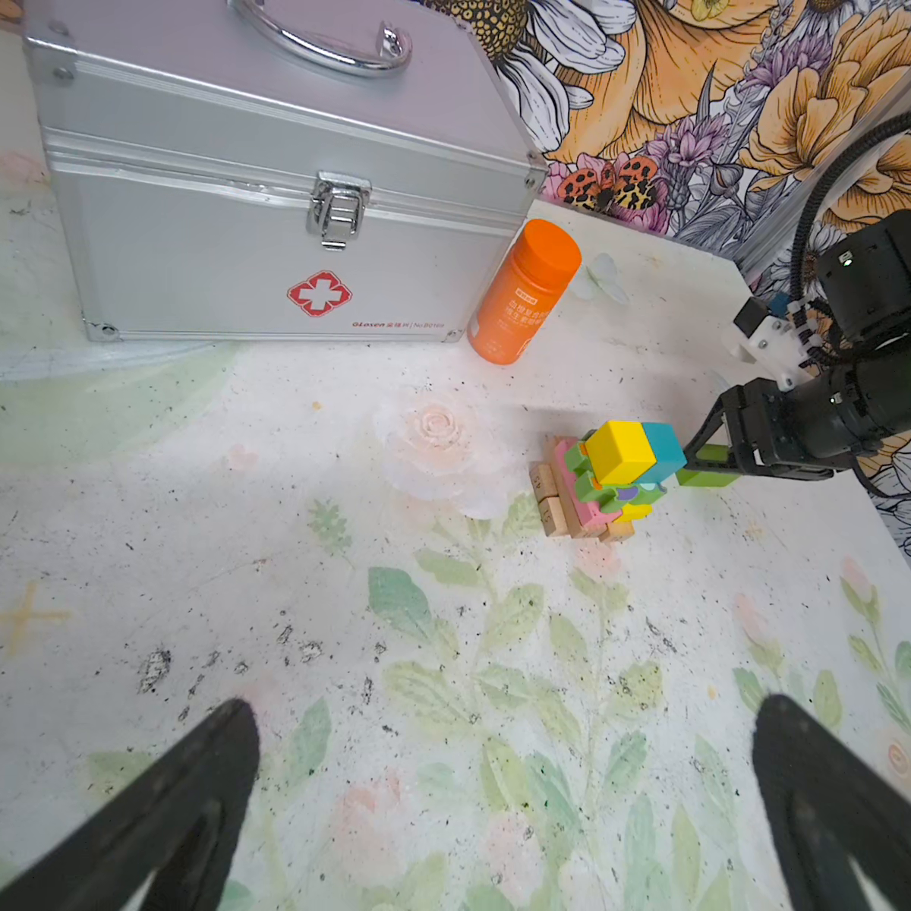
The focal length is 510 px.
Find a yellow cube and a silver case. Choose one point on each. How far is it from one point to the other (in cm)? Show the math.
Yellow cube: pixel (621, 453), depth ≈ 33.1 cm
Silver case: pixel (196, 127), depth ≈ 23.1 cm
Gap across the image ≈ 25.5 cm
Depth gap = 33.1 - 23.1 = 10.0 cm
Distance = sqrt(gap across the image^2 + depth gap^2) = sqrt(25.5^2 + 10.0^2) = 27.4 cm
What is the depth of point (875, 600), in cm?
53.8
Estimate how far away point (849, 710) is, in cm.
43.9
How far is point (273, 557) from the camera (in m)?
0.292
